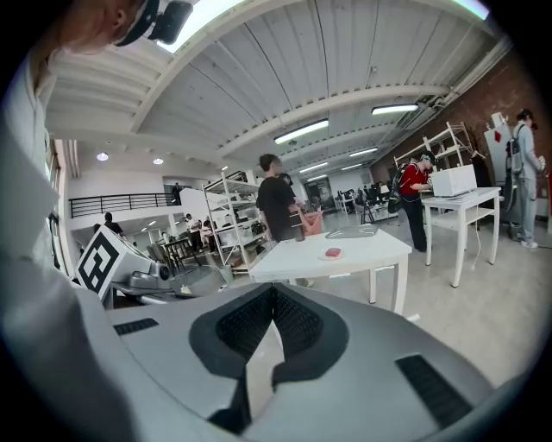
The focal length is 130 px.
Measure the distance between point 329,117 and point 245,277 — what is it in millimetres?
3934

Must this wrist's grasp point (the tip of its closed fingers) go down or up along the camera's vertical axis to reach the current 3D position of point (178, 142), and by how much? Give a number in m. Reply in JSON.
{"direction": "up", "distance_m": 1.534}

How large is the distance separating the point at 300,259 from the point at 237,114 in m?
2.557

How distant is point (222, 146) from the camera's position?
9.081 feet

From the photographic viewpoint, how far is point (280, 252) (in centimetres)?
91.5

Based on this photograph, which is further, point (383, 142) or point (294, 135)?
point (383, 142)

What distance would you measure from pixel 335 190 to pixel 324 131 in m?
2.849

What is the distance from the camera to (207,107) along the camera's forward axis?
1559 millimetres

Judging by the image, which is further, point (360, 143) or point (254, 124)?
point (360, 143)

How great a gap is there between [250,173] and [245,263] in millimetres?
2884

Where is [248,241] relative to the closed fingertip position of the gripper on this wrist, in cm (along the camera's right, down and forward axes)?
(-50.2, 39.5, 232.6)

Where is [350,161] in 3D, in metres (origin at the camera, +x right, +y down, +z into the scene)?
(3.187, -2.414, 4.855)

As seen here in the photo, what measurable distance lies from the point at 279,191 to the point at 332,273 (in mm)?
877

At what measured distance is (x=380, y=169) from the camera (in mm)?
4563

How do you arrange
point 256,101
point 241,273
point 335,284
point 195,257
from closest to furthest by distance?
1. point 335,284
2. point 256,101
3. point 241,273
4. point 195,257

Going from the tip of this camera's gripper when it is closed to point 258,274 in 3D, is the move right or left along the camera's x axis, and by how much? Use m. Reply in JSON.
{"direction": "left", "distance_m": 0.088}

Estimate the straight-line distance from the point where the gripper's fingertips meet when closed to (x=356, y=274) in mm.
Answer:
1824

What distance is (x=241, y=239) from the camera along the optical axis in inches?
87.74

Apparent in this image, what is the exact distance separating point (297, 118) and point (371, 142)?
4097 mm

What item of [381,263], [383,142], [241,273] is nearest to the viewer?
[381,263]

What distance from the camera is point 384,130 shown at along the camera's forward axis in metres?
2.936

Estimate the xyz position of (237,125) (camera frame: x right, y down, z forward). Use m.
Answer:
(-0.757, -1.838, 2.236)

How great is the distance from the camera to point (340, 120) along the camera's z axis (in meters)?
2.662

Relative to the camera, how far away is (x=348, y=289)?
4.053 feet

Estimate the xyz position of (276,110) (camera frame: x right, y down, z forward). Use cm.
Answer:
(1.6, -202.6, 207.2)

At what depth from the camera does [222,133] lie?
2.343 metres

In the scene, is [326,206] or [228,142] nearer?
[228,142]
